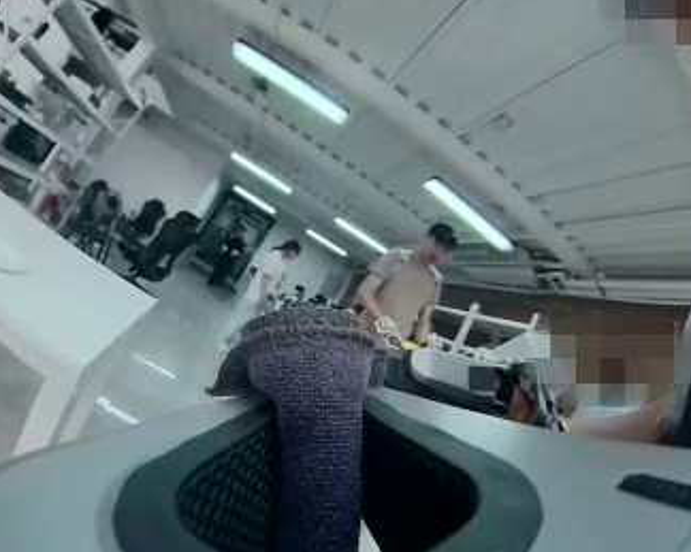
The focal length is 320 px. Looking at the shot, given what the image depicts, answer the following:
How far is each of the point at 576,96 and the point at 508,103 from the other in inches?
21.41

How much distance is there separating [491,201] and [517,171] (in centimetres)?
66.7

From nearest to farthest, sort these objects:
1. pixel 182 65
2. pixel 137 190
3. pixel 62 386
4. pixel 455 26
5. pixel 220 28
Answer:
pixel 62 386 < pixel 455 26 < pixel 220 28 < pixel 182 65 < pixel 137 190

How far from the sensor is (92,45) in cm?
198.8

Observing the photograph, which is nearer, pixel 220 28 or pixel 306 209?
pixel 220 28

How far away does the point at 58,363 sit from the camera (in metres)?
0.420

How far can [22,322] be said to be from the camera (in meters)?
0.387

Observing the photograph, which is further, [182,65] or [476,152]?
[182,65]

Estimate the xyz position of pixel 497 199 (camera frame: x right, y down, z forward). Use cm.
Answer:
(164.1, -78.3, 324.9)

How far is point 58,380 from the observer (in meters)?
0.429

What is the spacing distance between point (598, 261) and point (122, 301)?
4.798 meters

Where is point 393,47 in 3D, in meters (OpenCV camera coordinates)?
(0.437, -1.850, 2.245)

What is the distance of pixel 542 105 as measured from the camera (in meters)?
2.083

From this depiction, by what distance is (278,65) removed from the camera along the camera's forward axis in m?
2.554

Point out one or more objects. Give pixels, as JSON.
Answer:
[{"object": "cloth", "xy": [316, 474]}]

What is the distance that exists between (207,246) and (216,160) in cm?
160.5

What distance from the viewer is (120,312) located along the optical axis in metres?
0.737

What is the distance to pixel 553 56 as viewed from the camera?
164.7 centimetres
